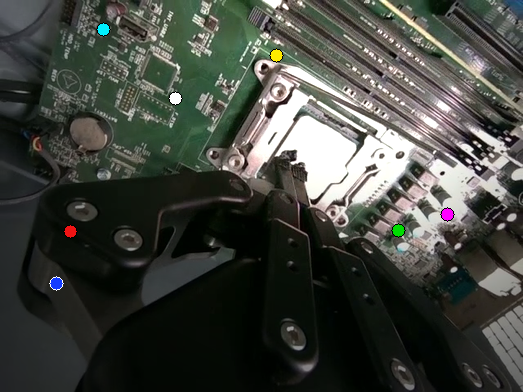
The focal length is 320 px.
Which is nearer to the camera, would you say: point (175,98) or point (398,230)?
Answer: Point (175,98).
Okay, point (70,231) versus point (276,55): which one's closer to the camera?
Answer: Point (70,231).
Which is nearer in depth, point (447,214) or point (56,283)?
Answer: Point (56,283).
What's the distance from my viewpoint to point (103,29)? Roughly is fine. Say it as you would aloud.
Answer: Sixteen centimetres.
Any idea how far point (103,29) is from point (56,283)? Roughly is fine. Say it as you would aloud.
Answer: Fourteen centimetres.
